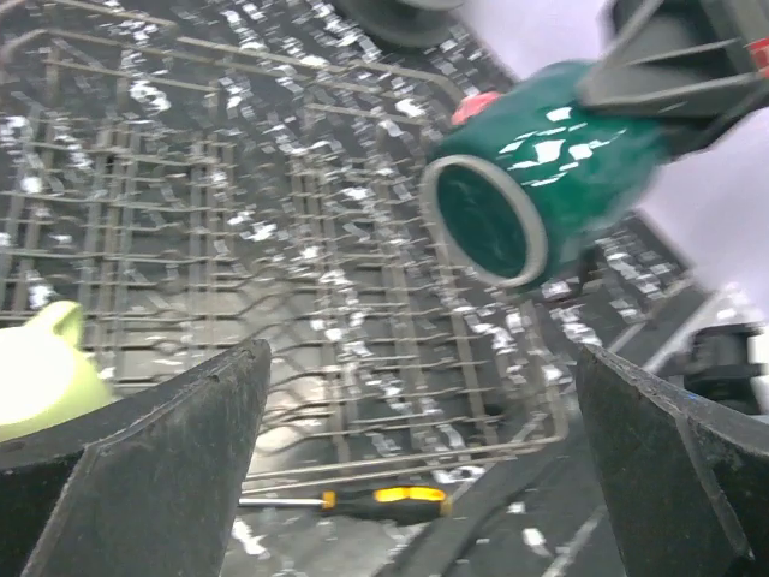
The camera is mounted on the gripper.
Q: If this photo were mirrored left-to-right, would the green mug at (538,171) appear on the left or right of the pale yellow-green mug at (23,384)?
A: Left.
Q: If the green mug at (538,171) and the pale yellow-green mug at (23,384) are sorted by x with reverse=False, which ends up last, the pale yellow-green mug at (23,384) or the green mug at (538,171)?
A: The green mug.
